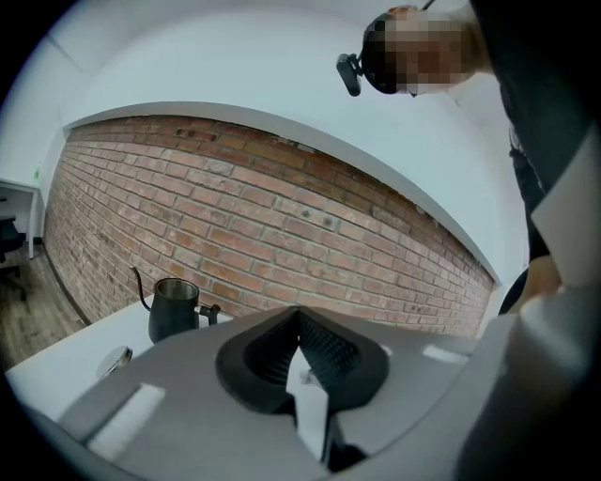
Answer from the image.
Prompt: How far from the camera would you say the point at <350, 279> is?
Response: 51.5 centimeters

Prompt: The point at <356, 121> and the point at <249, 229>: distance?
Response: 50.3 centimeters

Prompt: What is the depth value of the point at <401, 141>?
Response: 38.9 centimeters

